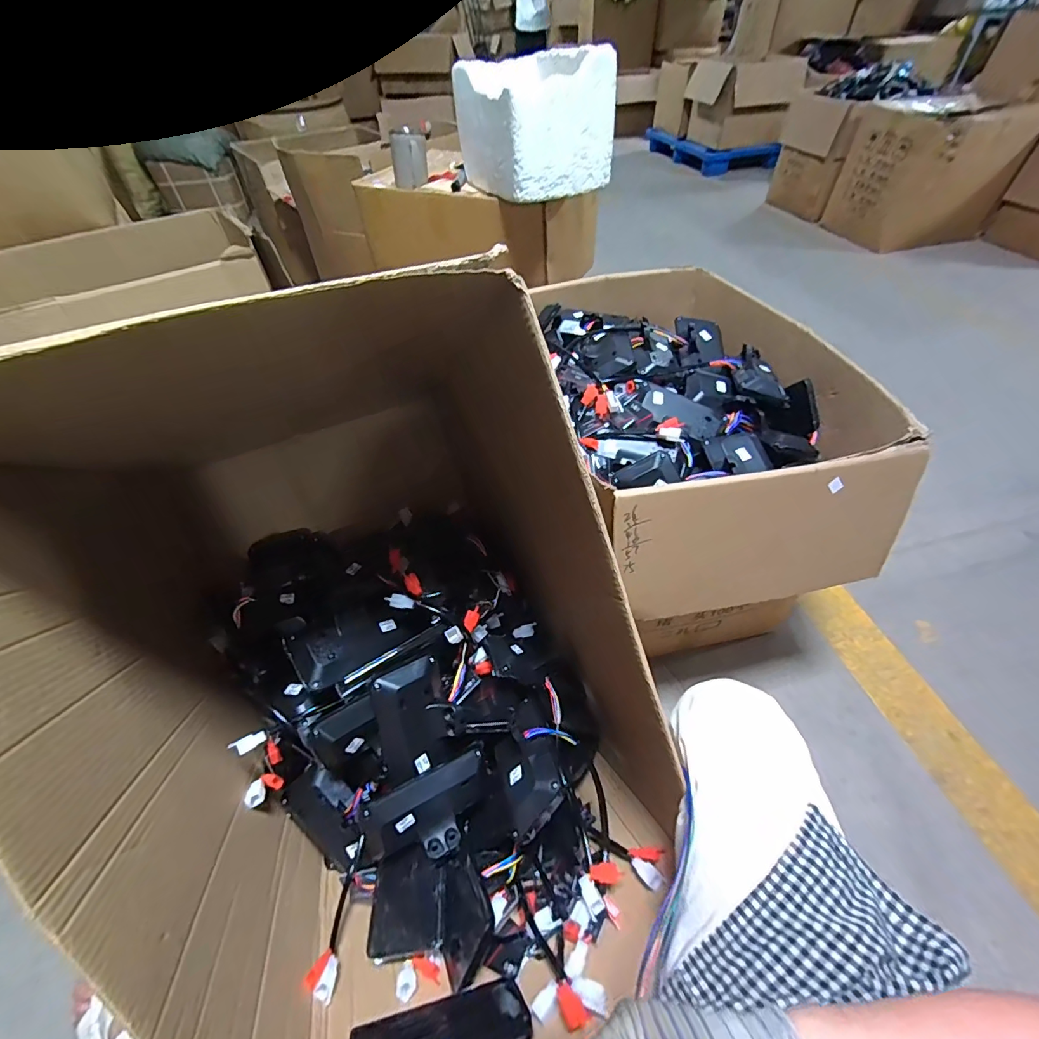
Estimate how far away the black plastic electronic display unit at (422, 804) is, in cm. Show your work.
Edges: (364, 840), (484, 782)
Real size ≈ 16.4 cm
Apparent size = √((484 - 364)² + (840 - 782)²) = 133 px
Focal length ≈ 470 px
Distance = focal length · real size / apparent size = 470 · 16.4 / 133 = 58.0 cm
